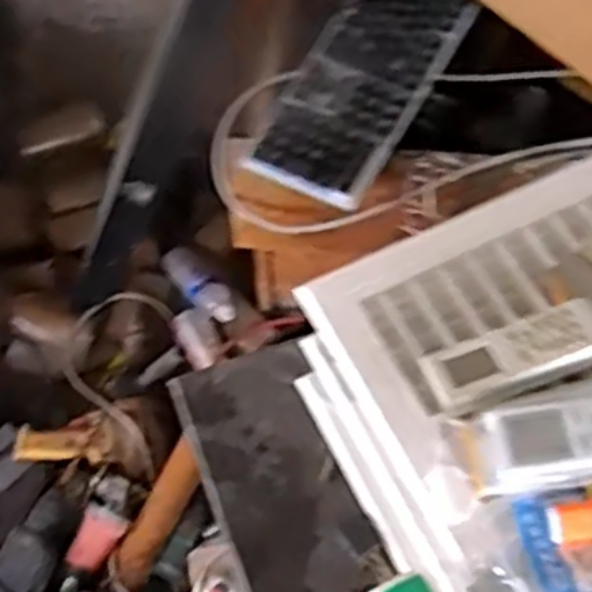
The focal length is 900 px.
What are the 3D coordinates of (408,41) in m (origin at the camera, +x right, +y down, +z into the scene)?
(0.119, -0.268, 0.981)

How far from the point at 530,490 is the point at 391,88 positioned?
1.705 feet

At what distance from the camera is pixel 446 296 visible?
0.69 metres

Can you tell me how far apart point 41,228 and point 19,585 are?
780 mm

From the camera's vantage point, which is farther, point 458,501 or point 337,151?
point 337,151

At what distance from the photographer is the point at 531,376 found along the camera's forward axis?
0.59 meters

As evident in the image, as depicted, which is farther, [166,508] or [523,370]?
[166,508]

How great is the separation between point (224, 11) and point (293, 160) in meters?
0.31

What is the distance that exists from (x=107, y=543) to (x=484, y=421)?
99.5cm

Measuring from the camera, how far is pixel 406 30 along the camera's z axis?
99.2 cm

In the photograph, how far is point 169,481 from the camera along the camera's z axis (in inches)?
57.63

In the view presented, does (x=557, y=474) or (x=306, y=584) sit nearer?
(x=557, y=474)

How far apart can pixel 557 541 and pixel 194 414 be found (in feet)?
1.06

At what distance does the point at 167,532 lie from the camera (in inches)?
57.05

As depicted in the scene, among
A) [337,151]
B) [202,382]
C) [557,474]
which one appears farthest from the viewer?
[337,151]

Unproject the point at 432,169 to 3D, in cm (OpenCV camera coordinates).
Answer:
(14.0, -12.9, 93.7)

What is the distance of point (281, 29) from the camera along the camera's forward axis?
118.9cm

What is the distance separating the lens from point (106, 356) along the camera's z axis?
1.70 metres

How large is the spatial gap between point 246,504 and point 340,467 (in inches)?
3.26

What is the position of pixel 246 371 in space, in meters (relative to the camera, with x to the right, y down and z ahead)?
(-0.042, 0.065, 0.766)

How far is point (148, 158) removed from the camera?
129.4 cm

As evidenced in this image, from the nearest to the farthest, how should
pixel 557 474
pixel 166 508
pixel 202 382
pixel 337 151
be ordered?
pixel 557 474, pixel 202 382, pixel 337 151, pixel 166 508

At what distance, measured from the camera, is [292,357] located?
76.6cm
